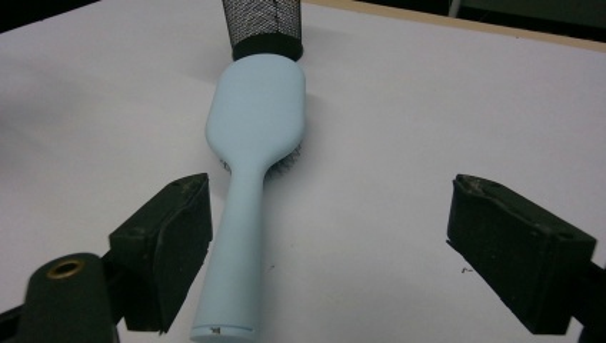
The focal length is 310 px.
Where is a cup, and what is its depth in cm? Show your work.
Location: (260, 23)
Endpoints: (229, 30), (300, 30)
Size in the image = 300 - 229 = 71 px
Actual size ≈ 7.4 cm
Depth = focal length × actual size / size in the image = 310 × 7.4 / 71 = 32.3 cm
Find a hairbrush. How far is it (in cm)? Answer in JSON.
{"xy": [250, 143], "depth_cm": 20.0}
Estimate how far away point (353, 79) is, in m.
0.314
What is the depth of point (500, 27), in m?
0.431
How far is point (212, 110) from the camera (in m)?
0.229
